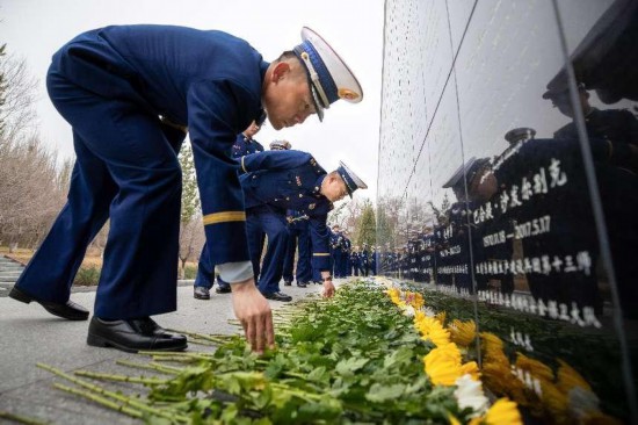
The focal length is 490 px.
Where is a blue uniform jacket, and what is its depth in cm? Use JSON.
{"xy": [182, 98], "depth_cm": 161.6}
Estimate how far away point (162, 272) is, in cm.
164.5
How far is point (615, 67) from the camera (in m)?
0.819
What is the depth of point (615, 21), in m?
0.810
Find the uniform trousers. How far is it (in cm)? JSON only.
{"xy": [121, 196], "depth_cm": 165.8}
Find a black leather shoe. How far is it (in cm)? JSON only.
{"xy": [132, 336], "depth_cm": 153.6}
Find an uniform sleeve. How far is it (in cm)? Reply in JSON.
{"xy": [219, 164], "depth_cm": 136.7}
